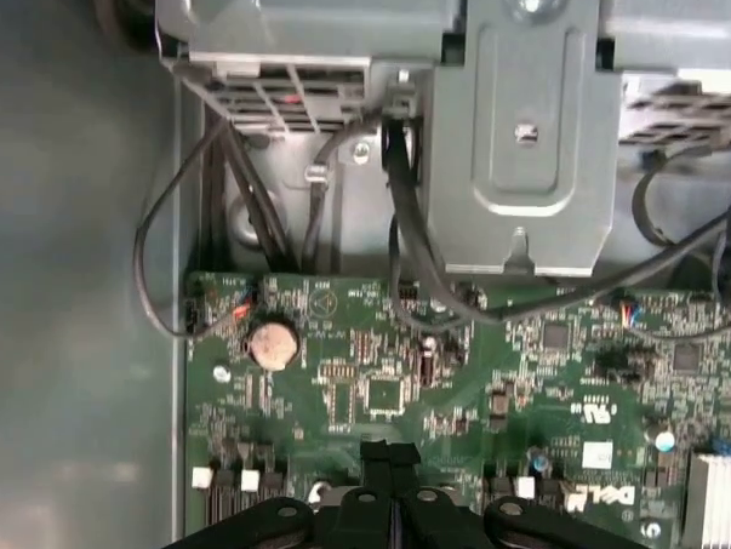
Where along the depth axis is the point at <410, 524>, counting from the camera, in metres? 0.11 m
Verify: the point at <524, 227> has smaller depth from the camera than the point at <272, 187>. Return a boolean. True
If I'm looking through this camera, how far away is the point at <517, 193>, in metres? 0.13 m
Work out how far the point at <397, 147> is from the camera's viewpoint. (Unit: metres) 0.14 m
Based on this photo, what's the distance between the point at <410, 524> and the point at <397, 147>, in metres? 0.10 m
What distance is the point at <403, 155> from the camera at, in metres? 0.14 m
